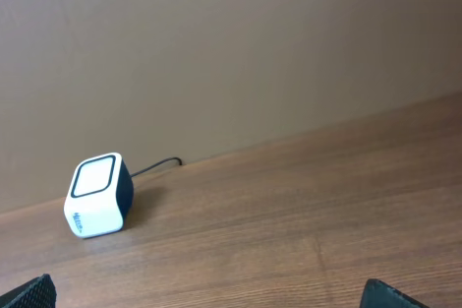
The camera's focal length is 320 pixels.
> Given the gripper's current pointing direction, how far ahead of the fingertips is the scanner?
A) 20.4 cm B) 11.9 cm C) 59.8 cm D) 35.0 cm
D) 35.0 cm
> need to line the fingers up with the scanner, which way, left or right?
A) left B) right
A) left
